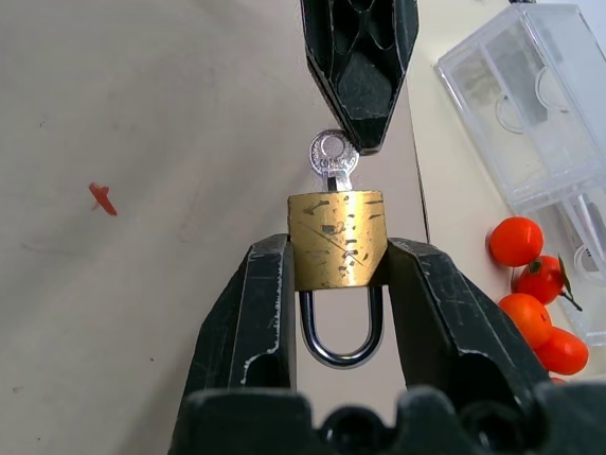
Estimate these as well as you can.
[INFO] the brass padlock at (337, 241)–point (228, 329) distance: 1.6 inches
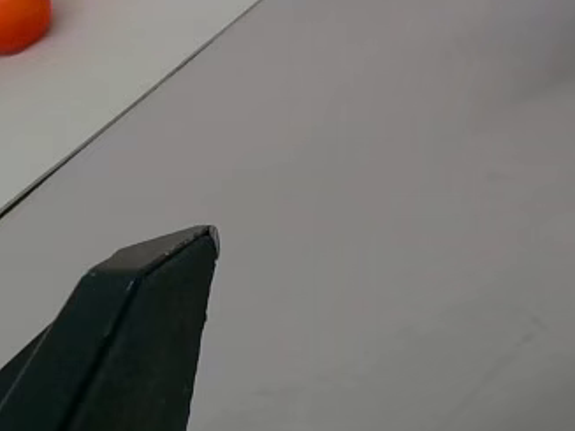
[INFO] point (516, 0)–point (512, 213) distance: 4.9 inches
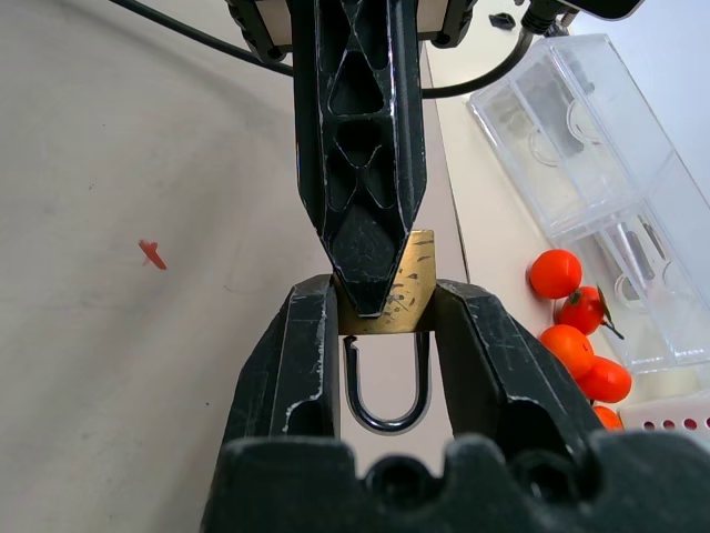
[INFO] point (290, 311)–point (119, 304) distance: 4.8 inches
